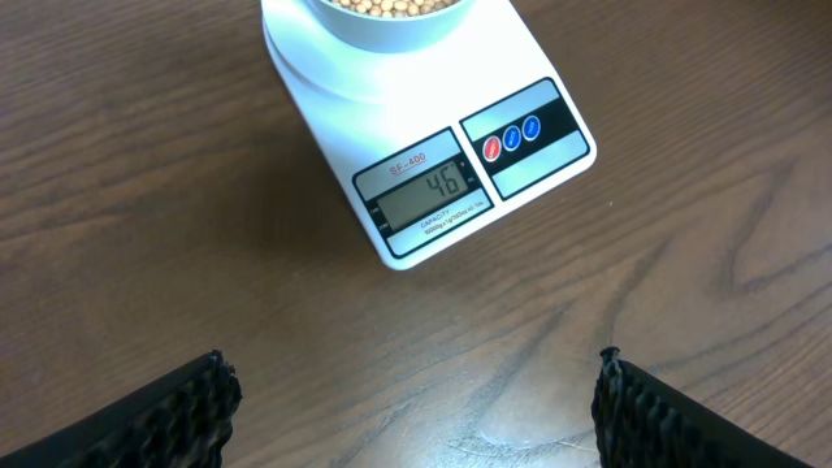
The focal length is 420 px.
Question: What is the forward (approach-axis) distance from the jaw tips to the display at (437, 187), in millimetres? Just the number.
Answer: 164

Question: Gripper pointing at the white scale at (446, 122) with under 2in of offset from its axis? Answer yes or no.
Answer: Yes.

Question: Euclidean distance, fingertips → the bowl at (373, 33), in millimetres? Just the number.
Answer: 175

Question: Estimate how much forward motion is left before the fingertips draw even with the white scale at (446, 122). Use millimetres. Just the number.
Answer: 185

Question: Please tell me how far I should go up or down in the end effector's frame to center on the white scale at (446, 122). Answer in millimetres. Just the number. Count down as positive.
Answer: -21

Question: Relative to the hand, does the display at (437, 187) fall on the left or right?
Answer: right

